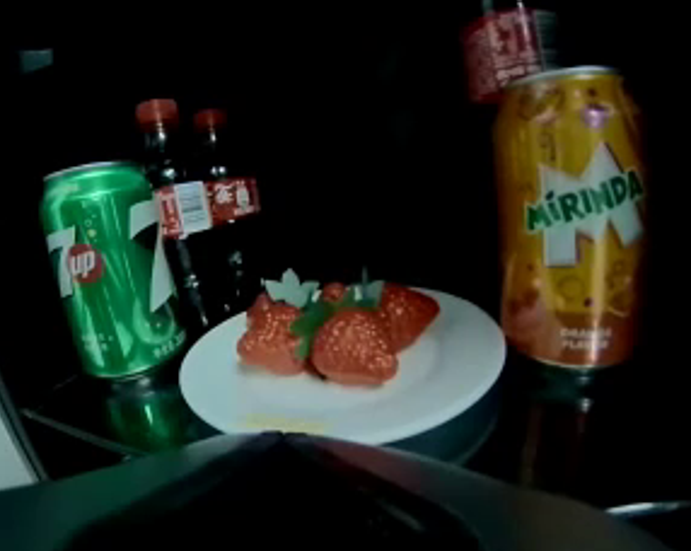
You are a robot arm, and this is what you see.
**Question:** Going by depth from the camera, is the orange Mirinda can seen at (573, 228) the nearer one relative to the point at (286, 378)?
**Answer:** yes

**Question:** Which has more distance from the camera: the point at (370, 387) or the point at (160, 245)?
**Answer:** the point at (160, 245)

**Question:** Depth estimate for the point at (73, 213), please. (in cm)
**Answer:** 14.3cm

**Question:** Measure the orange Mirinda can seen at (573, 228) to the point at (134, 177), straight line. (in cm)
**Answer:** 19.7cm

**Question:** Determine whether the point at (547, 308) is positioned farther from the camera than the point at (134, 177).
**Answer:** no

